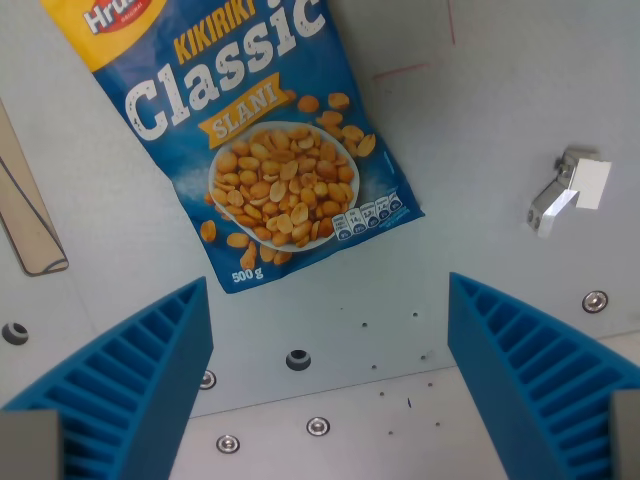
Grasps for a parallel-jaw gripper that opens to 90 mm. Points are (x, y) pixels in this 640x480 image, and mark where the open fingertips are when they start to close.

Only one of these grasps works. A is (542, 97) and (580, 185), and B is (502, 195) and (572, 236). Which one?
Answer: B

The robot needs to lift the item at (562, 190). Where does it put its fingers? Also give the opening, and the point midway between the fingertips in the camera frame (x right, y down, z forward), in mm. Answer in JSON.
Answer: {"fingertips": [[534, 178], [599, 210]], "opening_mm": 50, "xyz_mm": [155, -33, 388]}

